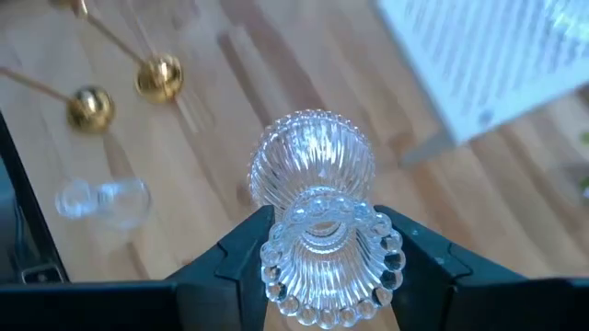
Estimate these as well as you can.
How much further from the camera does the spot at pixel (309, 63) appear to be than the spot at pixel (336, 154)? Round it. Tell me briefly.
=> The spot at pixel (309, 63) sits 26 cm further back.
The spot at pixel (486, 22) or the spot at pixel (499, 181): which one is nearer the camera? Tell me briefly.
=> Pretty sure it's the spot at pixel (486, 22).
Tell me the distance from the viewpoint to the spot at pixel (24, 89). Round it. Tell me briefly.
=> Estimated at 43 cm.
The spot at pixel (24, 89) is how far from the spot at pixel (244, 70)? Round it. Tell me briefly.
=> About 32 cm.
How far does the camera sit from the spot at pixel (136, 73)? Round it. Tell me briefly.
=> I'd estimate 42 cm.
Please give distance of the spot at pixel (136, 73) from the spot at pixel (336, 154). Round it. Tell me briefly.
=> approx 39 cm
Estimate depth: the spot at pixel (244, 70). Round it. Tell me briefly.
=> About 42 cm from the camera.
